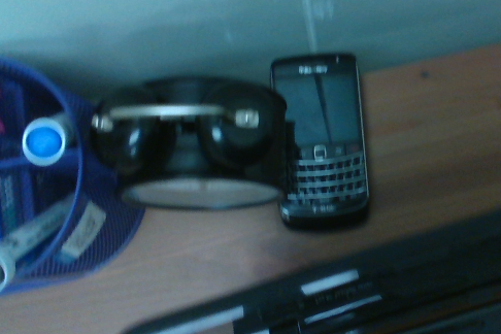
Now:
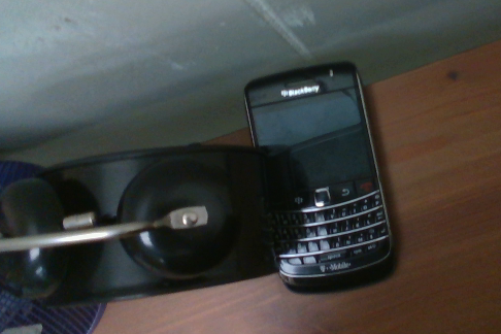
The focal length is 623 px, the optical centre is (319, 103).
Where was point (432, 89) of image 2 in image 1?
[410, 82]
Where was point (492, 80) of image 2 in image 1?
[454, 80]
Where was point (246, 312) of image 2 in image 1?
[251, 242]
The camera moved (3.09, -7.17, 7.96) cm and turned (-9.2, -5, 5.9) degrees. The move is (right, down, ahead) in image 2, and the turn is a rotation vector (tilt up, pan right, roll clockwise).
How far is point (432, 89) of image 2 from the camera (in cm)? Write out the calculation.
Same point in image 1: (410, 82)
Lens distortion: small
Corrected for the turn = (410, 82) rotated by (9.2, 5, -5.9) degrees = (461, -33)
Shift in y = -33 − 89 = -122 px
Pixels from centre = -33 − 103 = -136 px
Depth = (focal length × move down − pixels from centre × move ahead) / shift = (623 × (-7.17) − (-136) × 7.96) / (-122) = (-4466.91 − (-1082.56)) / (-122) = -3384.35 / (-122) = 27.7 cm
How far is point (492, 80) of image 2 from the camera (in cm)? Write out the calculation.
Same point in image 1: (454, 80)
Lens distortion: small
Corrected for the turn = (454, 80) rotated by (9.2, 5, -5.9) degrees = (507, -41)
Shift in y = -41 − 80 = -121 px
Pixels from centre = -41 − 103 = -144 px
Depth = (focal length × move down − pixels from centre × move ahead) / shift = (623 × (-7.17) − (-144) × 7.96) / (-121) = (-4466.91 − (-1146.24)) / (-121) = -3320.67 / (-121) = 27.4 cm
